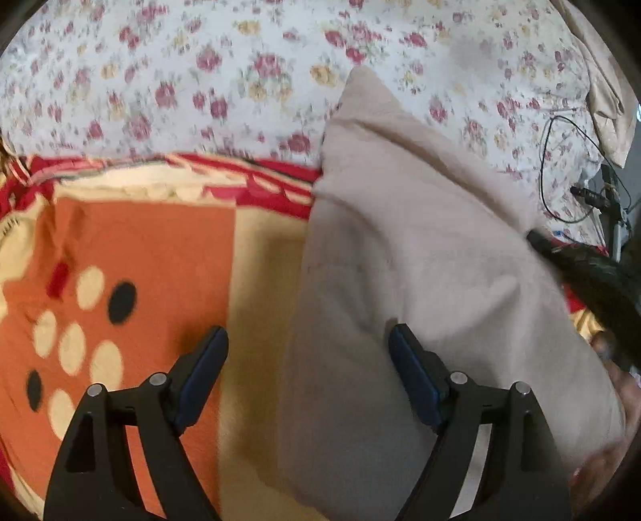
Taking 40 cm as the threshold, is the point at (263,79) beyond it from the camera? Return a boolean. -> false
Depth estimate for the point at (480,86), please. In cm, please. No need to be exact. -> Approximately 21 cm.
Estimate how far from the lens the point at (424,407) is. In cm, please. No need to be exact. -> Roughly 7 cm from the viewpoint.
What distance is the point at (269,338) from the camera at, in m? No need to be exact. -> 0.15 m.
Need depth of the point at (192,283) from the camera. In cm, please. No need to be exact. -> The camera is 16 cm from the point at (192,283).
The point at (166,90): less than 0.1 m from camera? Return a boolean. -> false
